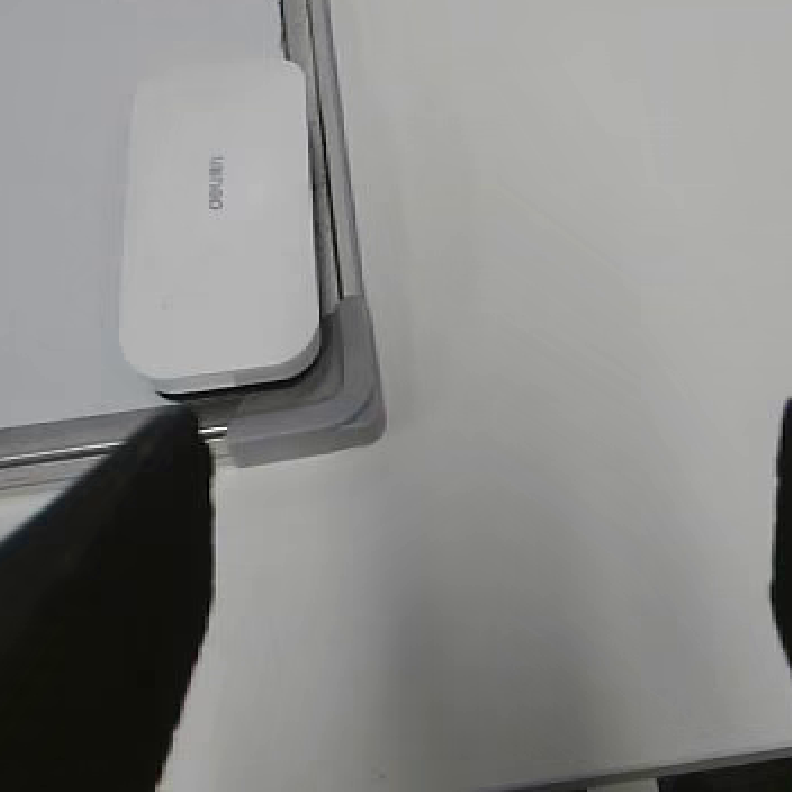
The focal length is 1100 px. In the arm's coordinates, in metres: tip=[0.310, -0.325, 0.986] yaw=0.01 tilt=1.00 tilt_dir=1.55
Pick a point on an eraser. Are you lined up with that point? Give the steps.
Eraser: at (223, 221)
Where the gripper would land if it went straight down: (453, 774)
Error right in the image ≈ -0.075 m
Error up in the image ≈ 0.163 m
Image right, in the arm's axes = (cos(yaw), sin(yaw)) = (cos(0.01), sin(0.01)) = (1.000, 0.010)
Image up, in the arm's axes = (-sin(yaw), cos(yaw)) = (-0.010, 1.000)
Move = error right × image right + error up × image up = -0.075 × (1.000, 0.010) + 0.163 × (-0.010, 1.000) = (-0.077, 0.162) m
Goal = tip + move = (0.310, -0.325) + (-0.077, 0.162) = (0.233, -0.163) m
Length of the move = √((-0.077)² + 0.162²) = 0.179 m
Lined up (within 0.02 m)? 0.179 ≥ 0.02, so no
